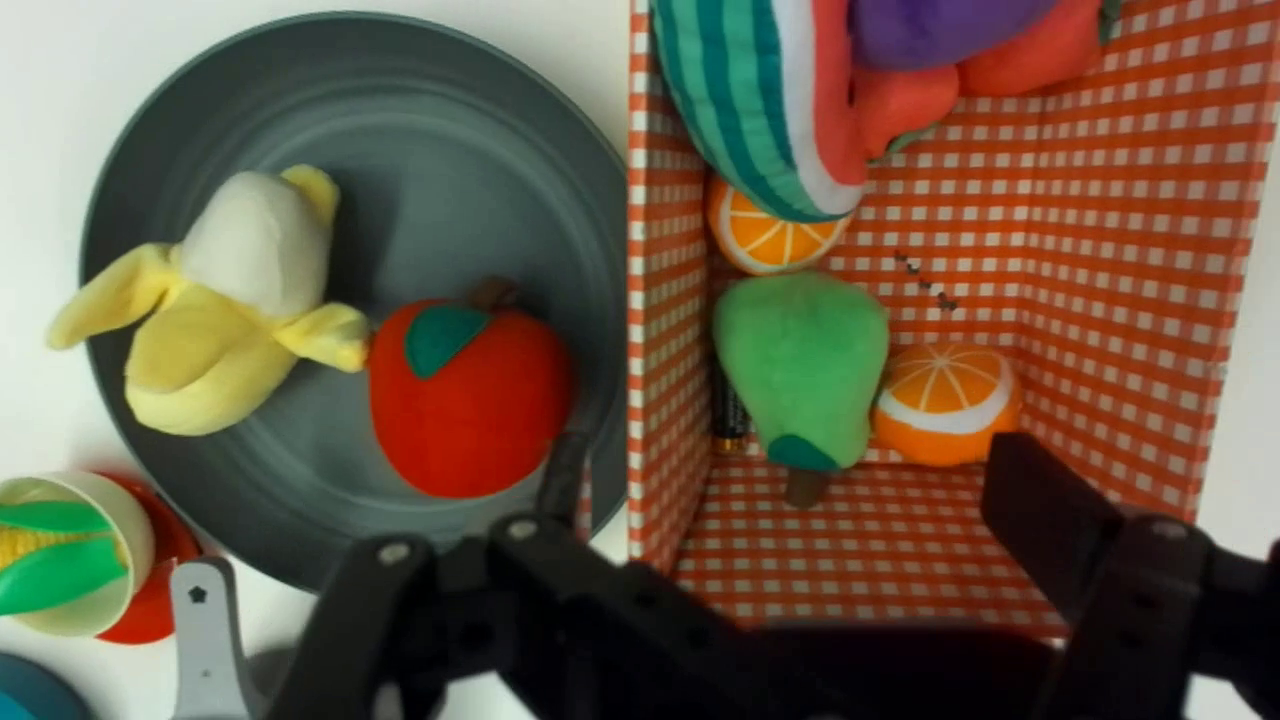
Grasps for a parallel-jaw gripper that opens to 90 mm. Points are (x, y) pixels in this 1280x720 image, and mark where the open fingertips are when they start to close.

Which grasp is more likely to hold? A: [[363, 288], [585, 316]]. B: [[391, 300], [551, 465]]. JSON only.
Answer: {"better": "B", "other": "slips"}

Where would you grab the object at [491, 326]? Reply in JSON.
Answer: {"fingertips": [[365, 377], [582, 393]]}

